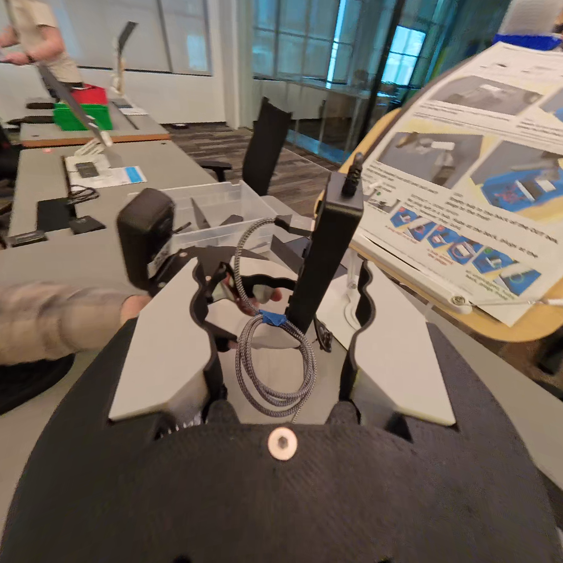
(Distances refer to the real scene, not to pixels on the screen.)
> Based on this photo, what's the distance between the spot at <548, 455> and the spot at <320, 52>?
683.5 cm
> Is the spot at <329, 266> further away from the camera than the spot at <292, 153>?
no
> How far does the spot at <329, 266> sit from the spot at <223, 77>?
581.3 cm
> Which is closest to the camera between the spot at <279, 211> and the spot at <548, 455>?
the spot at <548, 455>
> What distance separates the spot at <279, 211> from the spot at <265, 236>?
23.5 cm
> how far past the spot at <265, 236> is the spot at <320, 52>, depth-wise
438.6 cm
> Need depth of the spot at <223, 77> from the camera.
441.0 cm
